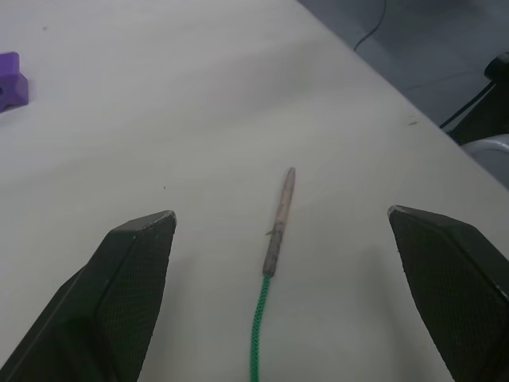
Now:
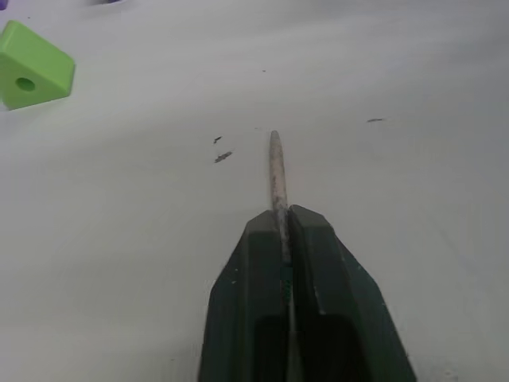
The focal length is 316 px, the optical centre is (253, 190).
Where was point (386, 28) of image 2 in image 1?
[273, 125]
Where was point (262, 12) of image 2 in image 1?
[158, 117]
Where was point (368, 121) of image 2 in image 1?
[266, 233]
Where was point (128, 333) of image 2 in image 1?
out of view
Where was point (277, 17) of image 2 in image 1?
[172, 121]
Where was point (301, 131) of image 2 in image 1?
[205, 255]
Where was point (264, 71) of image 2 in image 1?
[165, 187]
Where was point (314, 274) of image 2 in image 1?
on the gripper
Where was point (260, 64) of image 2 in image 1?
[160, 179]
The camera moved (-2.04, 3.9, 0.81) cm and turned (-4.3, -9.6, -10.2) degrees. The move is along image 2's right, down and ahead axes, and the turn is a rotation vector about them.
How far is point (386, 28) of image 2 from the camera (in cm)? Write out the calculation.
Same point in image 1: (273, 125)
Lens distortion: small
With the camera's turn undone = (273, 125) rotated by (4.3, 9.6, 10.2) degrees = (342, 107)
Parallax in y = 107 − 28 = 79 px
Pixels from centre = 107 − 190 = -83 px
Depth = (focal length × move down − pixels from centre × move ahead) ÷ parallax = (316 × 3.9 − (-83) × 0.81) ÷ 79 = (1232.4 − (-67.23)) ÷ 79 = 1299.63 ÷ 79 = 16.5 cm
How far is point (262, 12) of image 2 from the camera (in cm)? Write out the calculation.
Same point in image 1: (158, 117)
Lens distortion: small
With the camera's turn undone = (158, 117) rotated by (4.3, 9.6, 10.2) degrees = (228, 83)
Parallax in y = 83 − 12 = 71 px
Pixels from centre = 83 − 190 = -107 px
Depth = (focal length × move down − pixels from centre × move ahead) ÷ parallax = (316 × 3.9 − (-107) × 0.81) ÷ 71 = (1232.4 − (-86.67)) ÷ 71 = 1319.07 ÷ 71 = 18.6 cm
